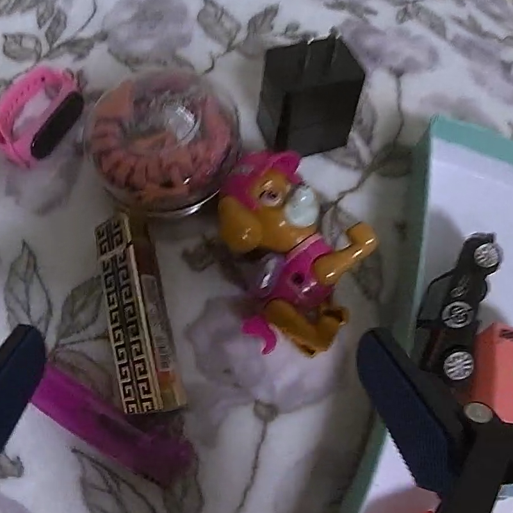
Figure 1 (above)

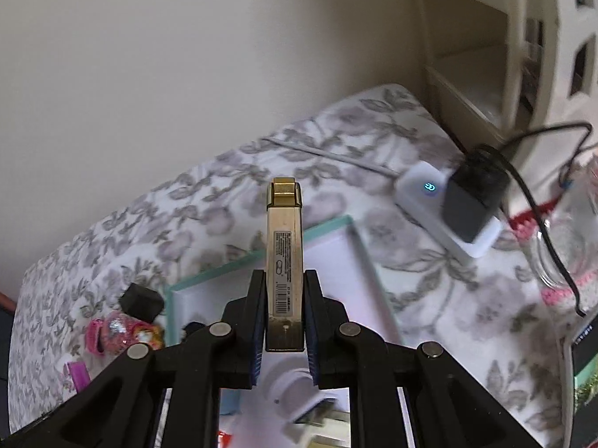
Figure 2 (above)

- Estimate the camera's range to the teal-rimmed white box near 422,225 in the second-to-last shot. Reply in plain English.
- About 13.2cm from the camera.
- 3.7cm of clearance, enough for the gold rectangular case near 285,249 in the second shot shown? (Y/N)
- Y.
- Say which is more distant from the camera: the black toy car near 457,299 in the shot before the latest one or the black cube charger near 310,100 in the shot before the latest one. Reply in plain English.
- the black cube charger
